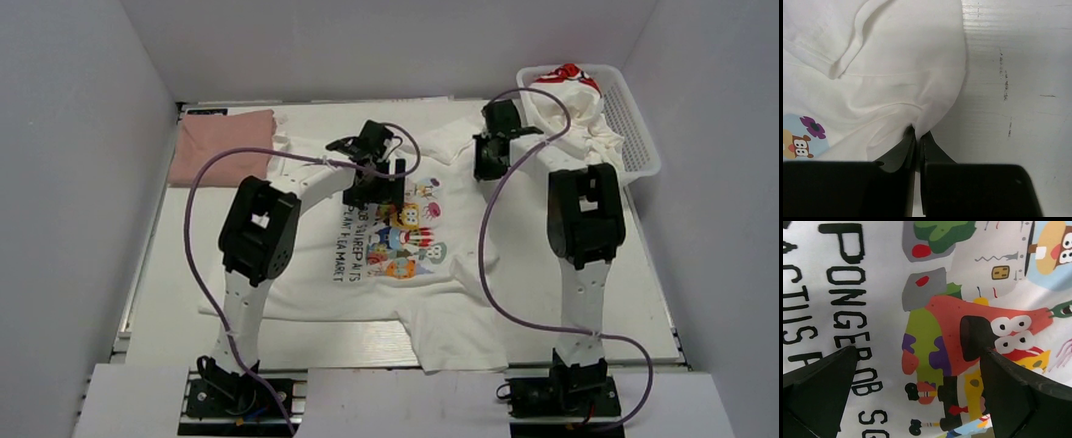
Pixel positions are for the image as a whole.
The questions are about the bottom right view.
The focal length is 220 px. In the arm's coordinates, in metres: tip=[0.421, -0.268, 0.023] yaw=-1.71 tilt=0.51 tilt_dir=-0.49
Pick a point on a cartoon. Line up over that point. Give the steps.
Cartoon: at (963, 301)
Where the gripper would land: (916, 351)
Offset right in the picture ≈ 0.026 m
Offset up in the picture ≈ 0.036 m
Picture right, in the arm's axes = (cos(yaw), sin(yaw)) = (cos(-1.71), sin(-1.71)) = (-0.139, -0.990)
Picture up, in the arm's axes = (-sin(yaw), cos(yaw)) = (0.990, -0.139)
Move = offset right × picture right + offset up × picture up = 0.026 × (-0.139, -0.990) + 0.036 × (0.990, -0.139) = (0.032, -0.031) m
Goal = tip + move = (0.421, -0.268) + (0.032, -0.031) = (0.453, -0.299) m
Distance to move = √(0.032² + (-0.031)²) = 0.045 m
Lined up already (within 0.02 m)? 0.045 ≥ 0.02, so no
